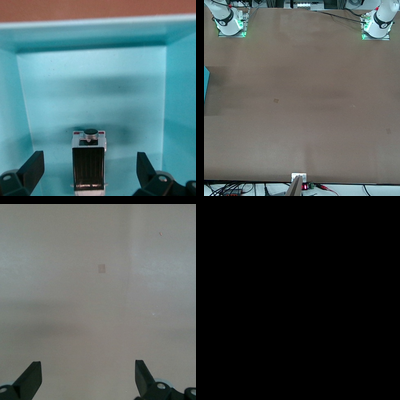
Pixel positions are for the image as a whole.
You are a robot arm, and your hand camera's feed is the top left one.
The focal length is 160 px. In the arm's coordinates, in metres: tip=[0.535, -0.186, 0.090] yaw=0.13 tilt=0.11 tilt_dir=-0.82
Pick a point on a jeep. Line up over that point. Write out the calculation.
Jeep: pixel (88, 163)
Where the gripper would land: (91, 132)
Error right in the picture: about -0.005 m
Error up in the picture: about -0.036 m
Picture right, in the arm's axes = (cos(yaw), sin(yaw)) = (cos(0.13), sin(0.13)) = (0.992, 0.130)
Picture up, in the arm's axes = (-sin(yaw), cos(yaw)) = (-0.130, 0.992)
Move = error right * picture right + error up * picture up = -0.005 * (0.992, 0.130) + (-0.036) * (-0.130, 0.992) = (0.000, -0.036) m
Goal = tip + move = (0.535, -0.186) + (0.000, -0.036) = (0.535, -0.222) m
Distance to move = sqrt(0.000^2 + (-0.036)^2) = 0.036 m
Lined up before moving (within 0.02 m)? 0.036 >= 0.02, so no
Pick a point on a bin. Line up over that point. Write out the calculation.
Bin: pixel (193, 81)
Where the gripper would land: (91, 132)
Error right in the picture: about 0.121 m
Error up in the picture: about 0.072 m
Picture right, in the arm's axes = (cos(yaw), sin(yaw)) = (cos(0.13), sin(0.13)) = (0.992, 0.130)
Picture up, in the arm's axes = (-sin(yaw), cos(yaw)) = (-0.130, 0.992)
Move = error right * picture right + error up * picture up = 0.121 * (0.992, 0.130) + 0.072 * (-0.130, 0.992) = (0.111, 0.087) m
Goal = tip + move = (0.535, -0.186) + (0.111, 0.087) = (0.646, -0.099) m
Distance to move = sqrt(0.111^2 + 0.087^2) = 0.141 m
Lined up before moving (within 0.02 m)? 0.141 >= 0.02, so no
